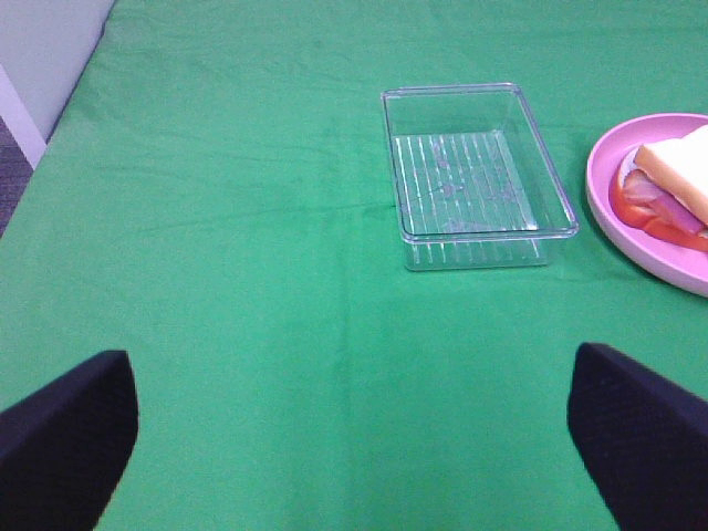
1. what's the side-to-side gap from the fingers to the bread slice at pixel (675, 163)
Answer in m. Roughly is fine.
0.26 right
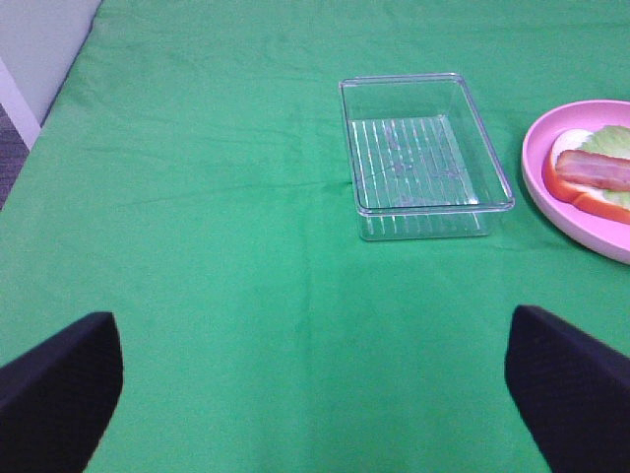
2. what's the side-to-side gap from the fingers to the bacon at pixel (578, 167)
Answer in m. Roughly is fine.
0.25 right
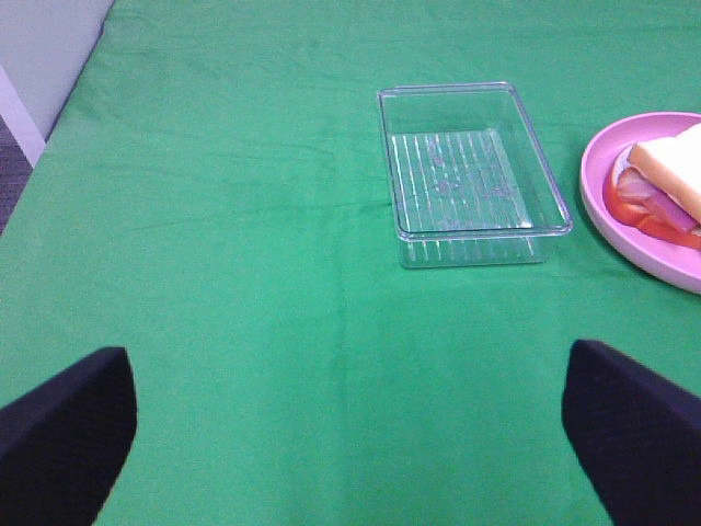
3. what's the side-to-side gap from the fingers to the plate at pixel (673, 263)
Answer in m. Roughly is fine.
0.27 right
